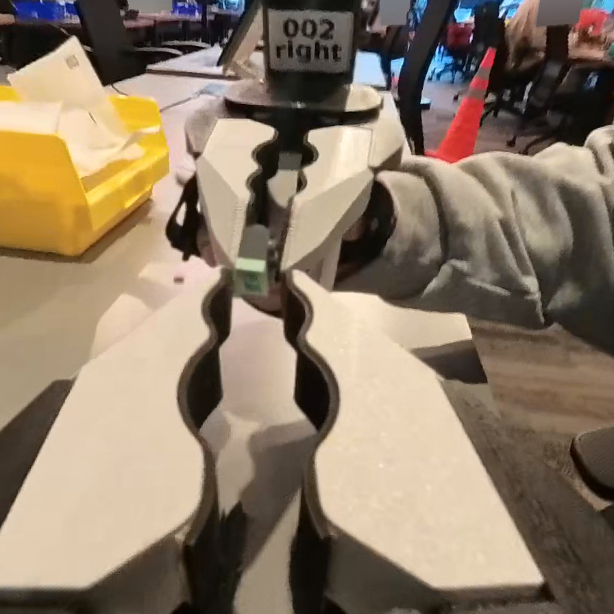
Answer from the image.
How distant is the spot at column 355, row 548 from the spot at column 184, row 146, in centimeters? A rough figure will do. 88
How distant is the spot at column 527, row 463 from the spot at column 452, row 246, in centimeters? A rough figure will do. 25
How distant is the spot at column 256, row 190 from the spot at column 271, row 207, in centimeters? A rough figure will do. 6
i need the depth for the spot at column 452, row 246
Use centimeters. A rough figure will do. 32
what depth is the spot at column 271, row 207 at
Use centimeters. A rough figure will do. 25
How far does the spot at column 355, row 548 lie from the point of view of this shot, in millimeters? 68
